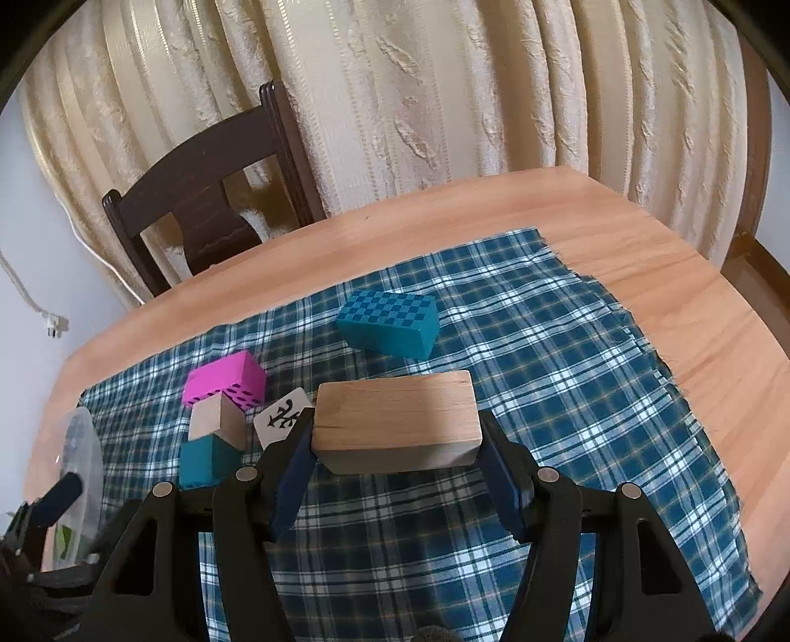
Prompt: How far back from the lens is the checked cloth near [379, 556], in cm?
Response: The checked cloth near [379, 556] sits about 11.5 cm away.

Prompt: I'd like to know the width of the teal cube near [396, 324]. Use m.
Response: 0.040 m or so.

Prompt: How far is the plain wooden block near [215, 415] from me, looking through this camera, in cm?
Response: It's 16.0 cm away.

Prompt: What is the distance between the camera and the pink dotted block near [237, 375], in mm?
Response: 180 mm, roughly.

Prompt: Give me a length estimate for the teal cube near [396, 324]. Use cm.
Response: About 6.5 cm, I think.

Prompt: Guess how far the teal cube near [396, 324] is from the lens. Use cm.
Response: 17.8 cm.

